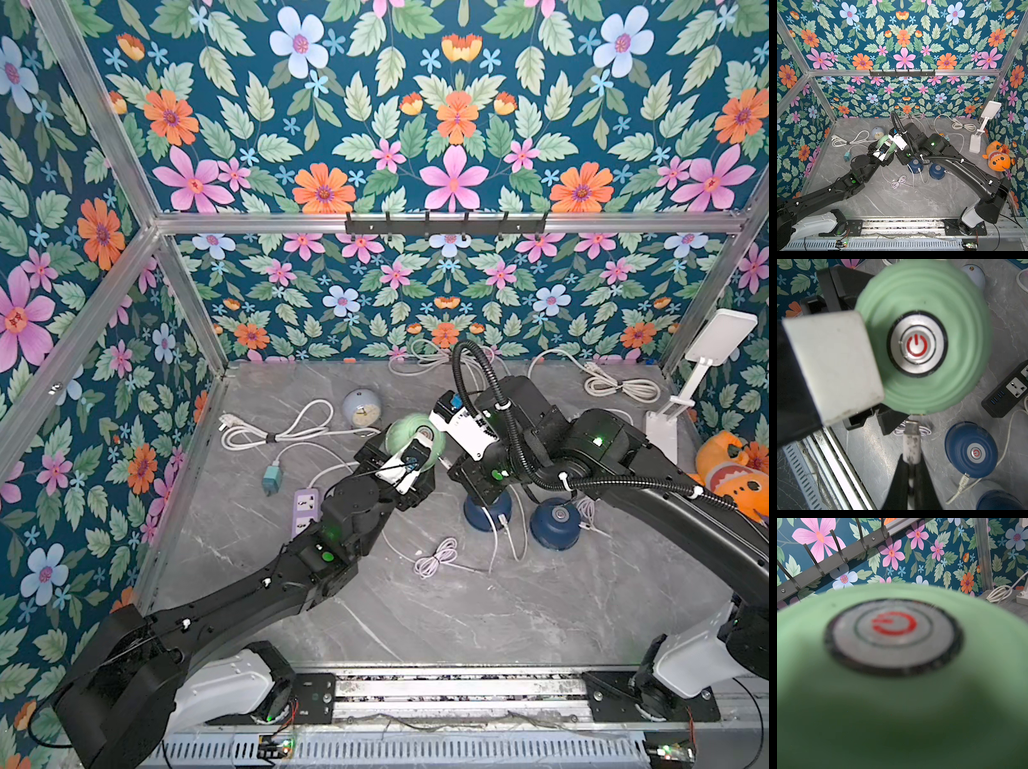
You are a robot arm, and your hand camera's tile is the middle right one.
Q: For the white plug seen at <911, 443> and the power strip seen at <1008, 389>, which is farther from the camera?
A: the power strip
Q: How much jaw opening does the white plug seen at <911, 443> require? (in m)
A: roughly 0.010 m
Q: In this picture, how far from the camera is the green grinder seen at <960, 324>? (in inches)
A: roughly 2.6 in
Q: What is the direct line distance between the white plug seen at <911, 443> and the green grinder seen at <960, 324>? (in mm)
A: roughly 64 mm
